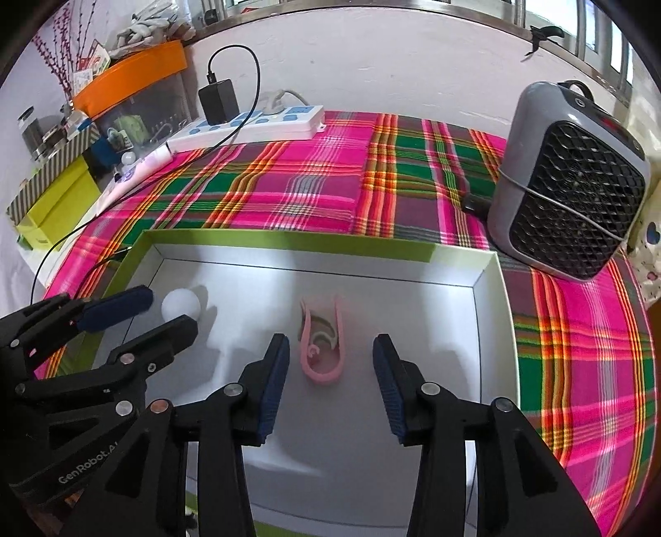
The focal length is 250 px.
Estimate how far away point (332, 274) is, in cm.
15.6
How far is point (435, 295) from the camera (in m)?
0.142
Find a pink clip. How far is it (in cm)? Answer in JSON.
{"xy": [322, 364], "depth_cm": 11.2}
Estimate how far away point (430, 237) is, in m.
0.174
